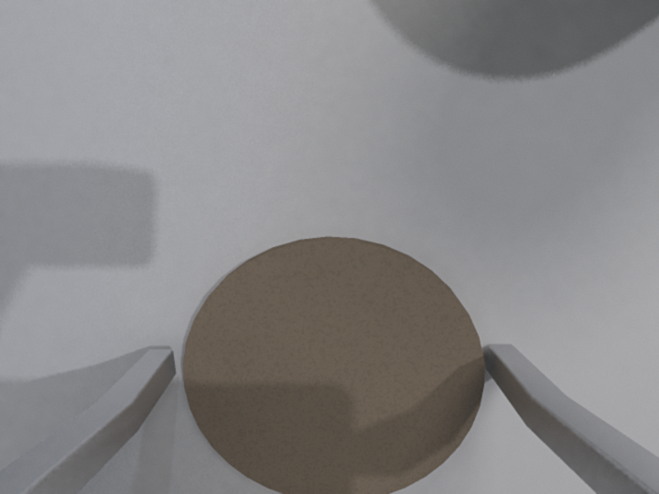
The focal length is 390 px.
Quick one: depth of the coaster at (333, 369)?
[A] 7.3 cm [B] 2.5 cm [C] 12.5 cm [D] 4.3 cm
C
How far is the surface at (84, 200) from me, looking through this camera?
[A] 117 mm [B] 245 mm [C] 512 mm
A
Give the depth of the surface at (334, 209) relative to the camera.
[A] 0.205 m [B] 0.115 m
B
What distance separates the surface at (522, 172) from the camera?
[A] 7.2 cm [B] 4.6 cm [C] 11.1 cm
C
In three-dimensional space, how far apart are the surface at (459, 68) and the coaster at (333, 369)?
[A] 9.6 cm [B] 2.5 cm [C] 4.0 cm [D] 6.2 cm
A
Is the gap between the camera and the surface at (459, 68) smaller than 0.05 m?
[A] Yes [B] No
B
